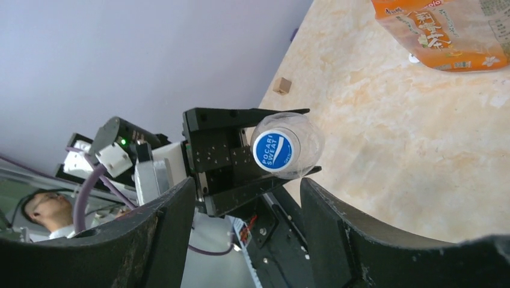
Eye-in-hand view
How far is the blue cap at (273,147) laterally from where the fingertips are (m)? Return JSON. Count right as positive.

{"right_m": 0.016}

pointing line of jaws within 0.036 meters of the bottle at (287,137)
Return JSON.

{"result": true}

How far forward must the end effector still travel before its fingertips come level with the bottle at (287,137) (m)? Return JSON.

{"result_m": 0.036}

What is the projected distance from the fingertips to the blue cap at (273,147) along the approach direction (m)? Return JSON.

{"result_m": 0.033}

